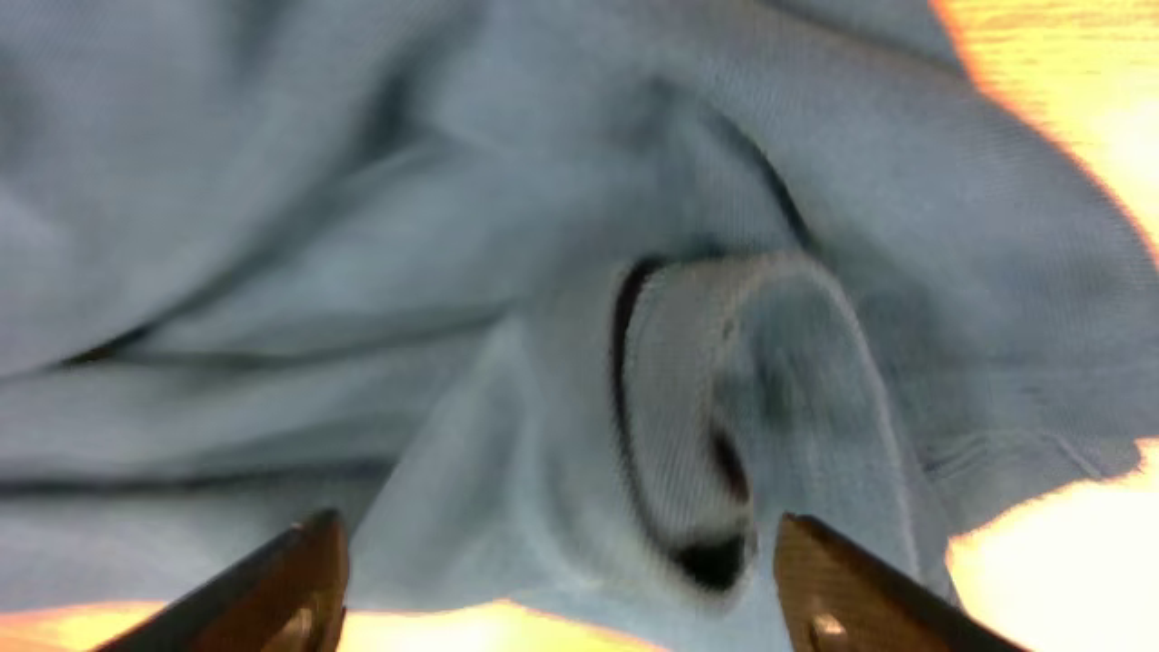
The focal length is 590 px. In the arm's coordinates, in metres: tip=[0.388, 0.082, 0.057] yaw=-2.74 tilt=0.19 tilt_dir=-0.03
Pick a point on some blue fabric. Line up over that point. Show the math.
Blue fabric: at (569, 281)
Spot straight below the gripper: (608, 408)
Offset right in the picture ≈ -0.013 m
Offset up in the picture ≈ 0.025 m
Picture right, in the arm's axes = (cos(yaw), sin(yaw)) = (cos(-2.74), sin(-2.74)) = (-0.920, -0.391)
Picture up, in the arm's axes = (-sin(yaw), cos(yaw)) = (0.391, -0.920)
Move = offset right × picture right + offset up × picture up = -0.013 × (-0.920, -0.391) + 0.025 × (0.391, -0.920) = (0.022, -0.018) m
New position = tip + move = (0.388, 0.082) + (0.022, -0.018) = (0.410, 0.064) m
Length of the move = √(0.022² + (-0.018)²) = 0.028 m
Lined up already (within 0.02 m)? 0.028 ≥ 0.02, so no
